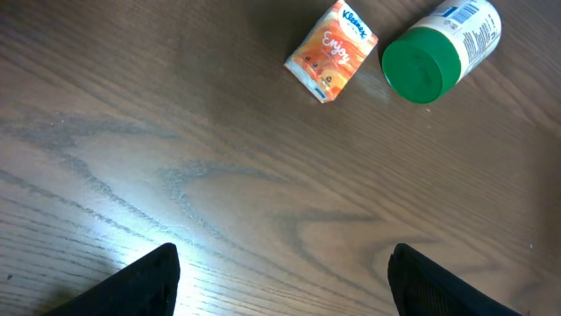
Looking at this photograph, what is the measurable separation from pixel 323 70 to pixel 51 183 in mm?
229

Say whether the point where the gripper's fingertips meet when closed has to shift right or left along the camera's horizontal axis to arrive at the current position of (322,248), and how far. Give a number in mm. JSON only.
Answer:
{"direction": "right", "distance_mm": 40}

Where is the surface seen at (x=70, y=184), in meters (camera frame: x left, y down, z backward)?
(0.162, 0.020, -0.215)

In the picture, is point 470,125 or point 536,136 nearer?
point 470,125

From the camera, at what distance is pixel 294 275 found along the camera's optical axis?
27.3 centimetres

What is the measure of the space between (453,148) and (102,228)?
356mm

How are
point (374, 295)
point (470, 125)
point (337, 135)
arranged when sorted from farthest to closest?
point (470, 125) → point (374, 295) → point (337, 135)

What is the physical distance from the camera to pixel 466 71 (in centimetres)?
24.5

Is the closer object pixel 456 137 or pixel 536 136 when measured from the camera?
pixel 456 137

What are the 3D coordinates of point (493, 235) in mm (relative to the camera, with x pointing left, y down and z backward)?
(-259, 94, -346)

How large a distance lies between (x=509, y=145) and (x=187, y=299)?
0.400 metres

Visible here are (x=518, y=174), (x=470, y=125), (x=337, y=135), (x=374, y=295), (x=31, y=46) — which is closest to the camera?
(x=31, y=46)

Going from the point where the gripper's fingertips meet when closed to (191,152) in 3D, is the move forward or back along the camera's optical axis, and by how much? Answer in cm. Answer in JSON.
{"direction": "forward", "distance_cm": 14.4}

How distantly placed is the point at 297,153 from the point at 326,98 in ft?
0.183

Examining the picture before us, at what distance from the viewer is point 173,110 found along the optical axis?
0.233 m

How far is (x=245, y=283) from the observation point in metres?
0.260

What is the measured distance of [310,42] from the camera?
9.22 inches

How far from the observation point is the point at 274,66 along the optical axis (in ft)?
0.840

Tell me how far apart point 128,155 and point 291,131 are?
138 mm

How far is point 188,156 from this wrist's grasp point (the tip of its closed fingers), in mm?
167

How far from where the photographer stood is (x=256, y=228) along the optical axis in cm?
26.0

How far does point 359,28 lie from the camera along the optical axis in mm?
248

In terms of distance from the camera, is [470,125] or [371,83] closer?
[371,83]

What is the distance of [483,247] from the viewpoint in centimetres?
34.2

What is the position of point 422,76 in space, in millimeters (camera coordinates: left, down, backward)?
(-123, -72, -250)

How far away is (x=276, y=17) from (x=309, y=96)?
7.5 cm

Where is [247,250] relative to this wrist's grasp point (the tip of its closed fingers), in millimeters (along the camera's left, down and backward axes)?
(31, 50, -163)
